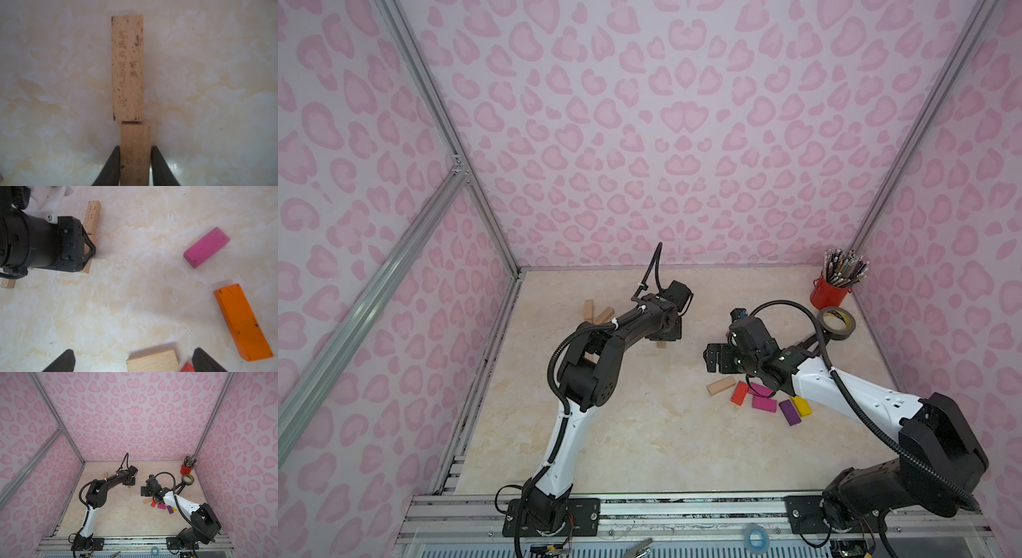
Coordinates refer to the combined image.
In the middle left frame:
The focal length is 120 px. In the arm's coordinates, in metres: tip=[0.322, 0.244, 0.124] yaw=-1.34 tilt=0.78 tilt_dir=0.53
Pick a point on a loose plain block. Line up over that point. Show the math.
Loose plain block: at (153, 363)
Spot straight below the gripper: (151, 338)
Gap right in the image ≈ 0.002 m
Gap up in the image ≈ -0.030 m
Image right, in the arm's axes = (cos(yaw), sin(yaw)) = (cos(-1.34), sin(-1.34)) = (0.229, -0.973)
Image up, in the arm's axes = (-sin(yaw), cos(yaw)) = (0.973, 0.229)
Move = gap right × image right + gap up × image up = 0.002 × (0.229, -0.973) + (-0.030) × (0.973, 0.229) = (-0.029, -0.009) m
Target = tip + move = (0.322, 0.244) + (-0.029, -0.009) = (0.293, 0.235) m
Length of the move = √((-0.029)² + (-0.009)²) = 0.030 m
Lined up before moving (within 0.02 m)? 0.030 ≥ 0.02, so no
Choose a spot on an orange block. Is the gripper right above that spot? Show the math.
Orange block: at (242, 322)
Spot straight below the gripper: (151, 338)
Gap right in the image ≈ 0.123 m
Gap up in the image ≈ 0.025 m
Image right, in the arm's axes = (cos(yaw), sin(yaw)) = (cos(-1.34), sin(-1.34)) = (0.229, -0.973)
Image up, in the arm's axes = (-sin(yaw), cos(yaw)) = (0.973, 0.229)
Move = gap right × image right + gap up × image up = 0.123 × (0.229, -0.973) + 0.025 × (0.973, 0.229) = (0.052, -0.114) m
Target = tip + move = (0.322, 0.244) + (0.052, -0.114) = (0.374, 0.130) m
Length of the move = √(0.052² + (-0.114)²) = 0.125 m
Lined up (within 0.02 m)? 0.125 ≥ 0.02, so no
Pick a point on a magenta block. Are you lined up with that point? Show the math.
Magenta block: at (206, 246)
Spot straight below the gripper: (151, 338)
Gap right in the image ≈ 0.092 m
Gap up in the image ≈ 0.129 m
Image right, in the arm's axes = (cos(yaw), sin(yaw)) = (cos(-1.34), sin(-1.34)) = (0.229, -0.973)
Image up, in the arm's axes = (-sin(yaw), cos(yaw)) = (0.973, 0.229)
Move = gap right × image right + gap up × image up = 0.092 × (0.229, -0.973) + 0.129 × (0.973, 0.229) = (0.147, -0.060) m
Target = tip + move = (0.322, 0.244) + (0.147, -0.060) = (0.469, 0.184) m
Length of the move = √(0.147² + (-0.060)²) = 0.159 m
Lined up (within 0.02 m)? 0.159 ≥ 0.02, so no
